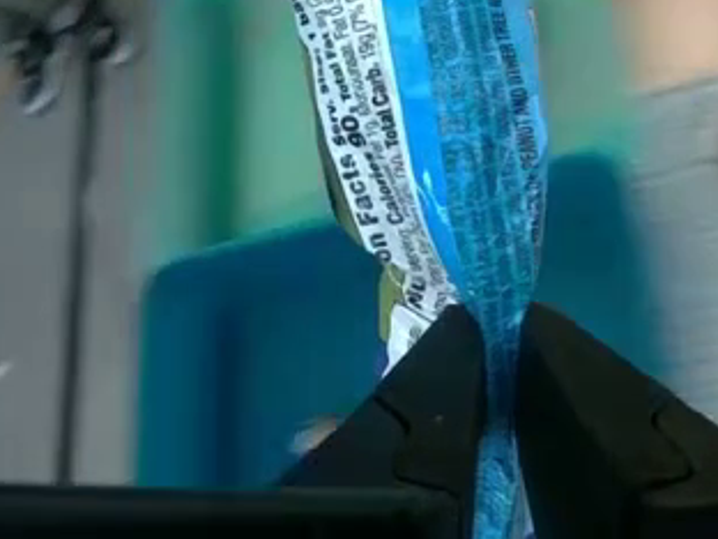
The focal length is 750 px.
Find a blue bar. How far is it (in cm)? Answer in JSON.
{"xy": [433, 88], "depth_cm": 9.5}
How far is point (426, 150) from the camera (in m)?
0.096
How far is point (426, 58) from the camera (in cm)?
9.5
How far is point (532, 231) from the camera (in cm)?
10.2
